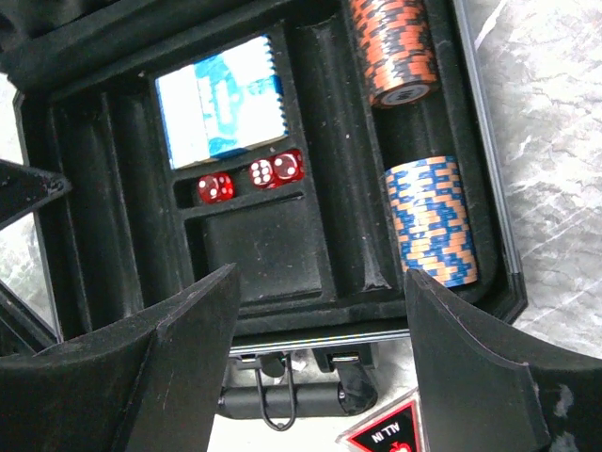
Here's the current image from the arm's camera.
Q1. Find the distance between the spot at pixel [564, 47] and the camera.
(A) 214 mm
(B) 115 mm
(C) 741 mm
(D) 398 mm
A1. A

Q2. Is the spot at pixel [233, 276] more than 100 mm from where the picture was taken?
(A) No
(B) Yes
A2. B

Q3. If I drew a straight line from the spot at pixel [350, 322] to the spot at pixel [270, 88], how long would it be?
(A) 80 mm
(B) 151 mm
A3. B

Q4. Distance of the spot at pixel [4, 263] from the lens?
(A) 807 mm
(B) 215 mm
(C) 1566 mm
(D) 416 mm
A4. D

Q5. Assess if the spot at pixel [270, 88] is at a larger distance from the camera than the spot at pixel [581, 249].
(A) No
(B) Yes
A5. B

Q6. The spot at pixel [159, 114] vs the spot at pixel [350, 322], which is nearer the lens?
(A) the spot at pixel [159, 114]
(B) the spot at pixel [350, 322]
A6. B

